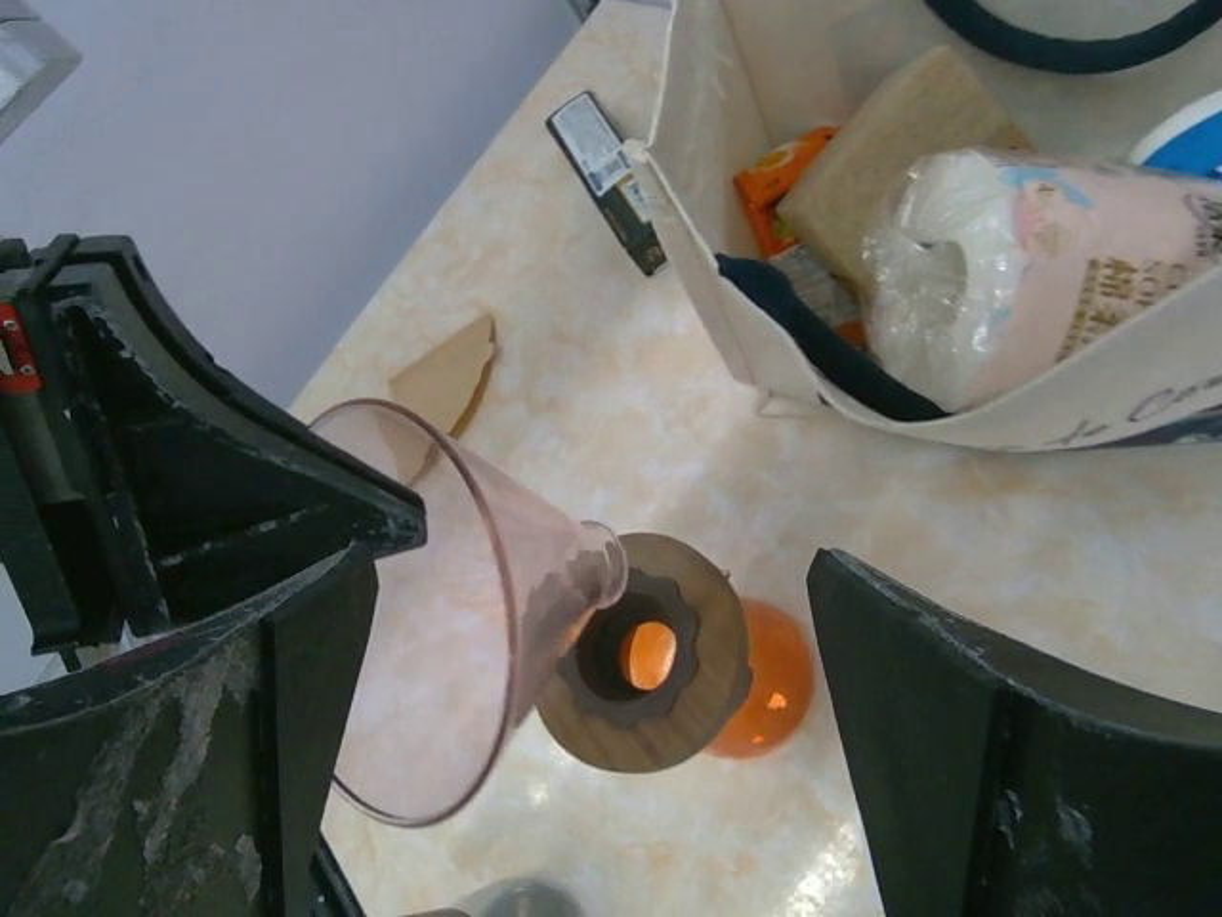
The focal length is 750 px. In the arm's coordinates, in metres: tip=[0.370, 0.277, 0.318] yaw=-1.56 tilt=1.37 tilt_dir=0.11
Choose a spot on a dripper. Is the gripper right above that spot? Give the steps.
Dripper: pixel (459, 612)
Going straight down, the gripper lands at: (860, 739)
Error right in the image ≈ -0.096 m
Error up in the image ≈ 0.024 m
Image right, in the arm's axes = (cos(yaw), sin(yaw)) = (cos(-1.56), sin(-1.56)) = (0.011, -1.000)
Image up, in the arm's axes = (-sin(yaw), cos(yaw)) = (1.000, 0.011)
Move = error right × image right + error up × image up = -0.096 × (0.011, -1.000) + 0.024 × (1.000, 0.011) = (0.023, 0.096) m
Target = tip + move = (0.370, 0.277) + (0.023, 0.096) = (0.393, 0.373) m
Length of the move = √(0.023² + 0.096²) = 0.099 m
Lined up (within 0.02 m)? 0.099 ≥ 0.02, so no
